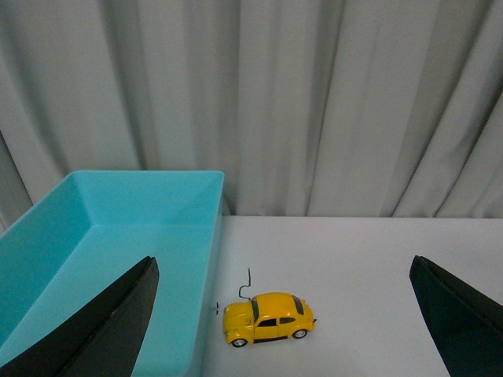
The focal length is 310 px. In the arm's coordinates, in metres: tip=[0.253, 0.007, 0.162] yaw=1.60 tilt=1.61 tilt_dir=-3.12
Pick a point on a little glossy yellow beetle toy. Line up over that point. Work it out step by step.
Little glossy yellow beetle toy: at (275, 316)
Spot straight below the gripper: below the image
Offset right in the image ~ 0.023 m
Offset up in the image ~ 0.158 m
Image right, in the arm's axes = (cos(yaw), sin(yaw)) = (cos(1.60), sin(1.60)) = (-0.029, 1.000)
Image up, in the arm's axes = (-sin(yaw), cos(yaw)) = (-1.000, -0.029)
Move = offset right * image right + offset up * image up = 0.023 * (-0.029, 1.000) + 0.158 * (-1.000, -0.029) = (-0.159, 0.018) m
Target = tip + move = (0.253, 0.007) + (-0.159, 0.018) = (0.094, 0.025) m
Length of the move = sqrt((-0.159)**2 + 0.018**2) = 0.160 m
Lined up already (within 0.02 m)? 0.160 >= 0.02, so no
